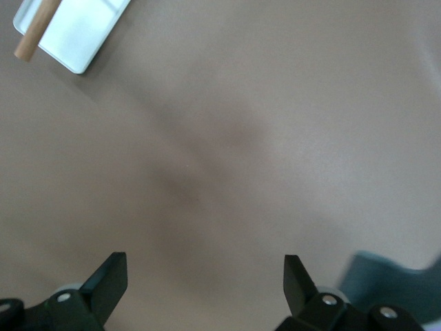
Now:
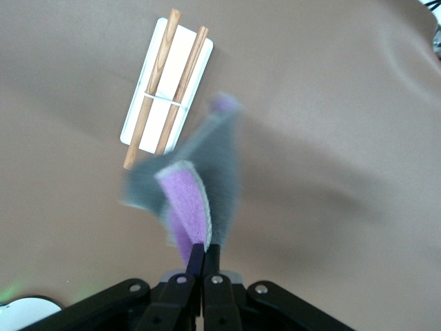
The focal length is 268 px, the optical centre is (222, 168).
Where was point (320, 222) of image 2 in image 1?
[267, 236]
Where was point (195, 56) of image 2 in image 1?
out of view
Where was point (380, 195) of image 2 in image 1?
[358, 225]
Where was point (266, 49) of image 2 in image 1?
out of view
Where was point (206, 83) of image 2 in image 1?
out of view
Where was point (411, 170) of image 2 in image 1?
[407, 203]
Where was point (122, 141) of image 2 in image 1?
[15, 26]
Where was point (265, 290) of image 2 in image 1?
on the gripper
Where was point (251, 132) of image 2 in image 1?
[201, 76]
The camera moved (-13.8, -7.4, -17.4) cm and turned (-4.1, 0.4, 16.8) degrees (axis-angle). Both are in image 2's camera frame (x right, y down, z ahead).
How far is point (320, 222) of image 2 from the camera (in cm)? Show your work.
Same point in image 1: (267, 236)
Lens distortion: small
Corrected for the turn = (267, 236) rotated by (4.1, -0.4, -16.8) degrees = (279, 201)
Shift in x = 279 - 320 = -41 px
Pixels from centre = 279 - 222 = 57 px
Depth = (focal length * move right - pixels from centre * move ahead) / shift = (268 * (-13.8) - 57 * (-17.4)) / (-41) = (-3698.4 - (-991.8)) / (-41) = -2706.6 / (-41) = 66.0 cm
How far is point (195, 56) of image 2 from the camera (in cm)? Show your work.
Same point in image 1: out of view, so can't triangulate
Depth: about 40.4 cm
